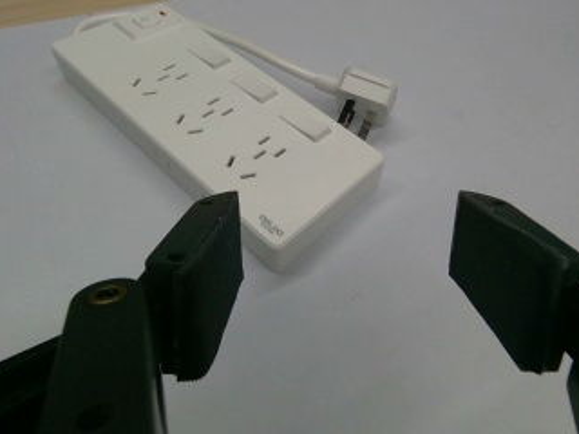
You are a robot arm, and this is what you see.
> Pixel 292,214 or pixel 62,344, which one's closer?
pixel 62,344
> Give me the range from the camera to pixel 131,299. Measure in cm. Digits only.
7.2
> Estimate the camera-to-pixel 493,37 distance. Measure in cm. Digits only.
32.8
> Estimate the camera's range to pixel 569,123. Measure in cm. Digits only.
26.8
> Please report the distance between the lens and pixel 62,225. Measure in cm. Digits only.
21.7
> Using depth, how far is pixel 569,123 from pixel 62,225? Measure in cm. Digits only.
33.5
